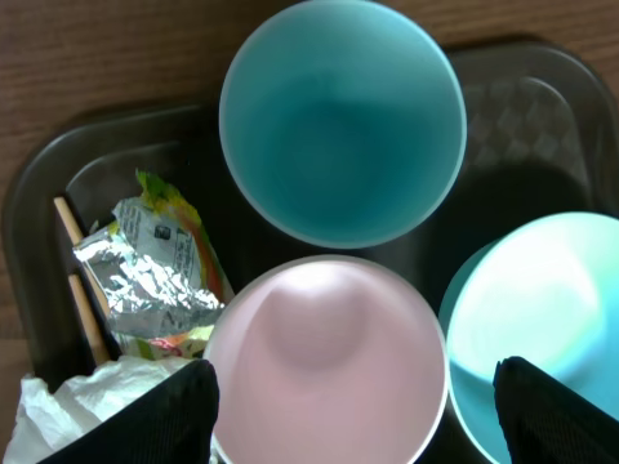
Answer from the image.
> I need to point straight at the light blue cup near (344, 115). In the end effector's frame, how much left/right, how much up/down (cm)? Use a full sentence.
To line the gripper up with the light blue cup near (344, 115) in its own frame, it should move 0.6 centimeters left and 3.5 centimeters up.
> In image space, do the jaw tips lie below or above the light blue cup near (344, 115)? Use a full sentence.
The jaw tips appear below the light blue cup near (344, 115) in the picture.
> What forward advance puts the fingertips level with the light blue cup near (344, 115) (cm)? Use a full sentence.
Only counting the approach direction, the light blue cup near (344, 115) is forward of the fingertip plane by 13.3 centimeters.
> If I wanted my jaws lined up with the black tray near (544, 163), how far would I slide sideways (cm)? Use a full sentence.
The side offset from the fingertips to the black tray near (544, 163) works out to 10.2 centimeters right.
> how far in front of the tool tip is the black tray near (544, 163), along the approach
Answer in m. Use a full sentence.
Depth-wise, along the approach, the black tray near (544, 163) lies in front of the fingers by 0.151 meters.
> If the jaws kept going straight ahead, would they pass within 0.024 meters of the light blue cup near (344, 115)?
no
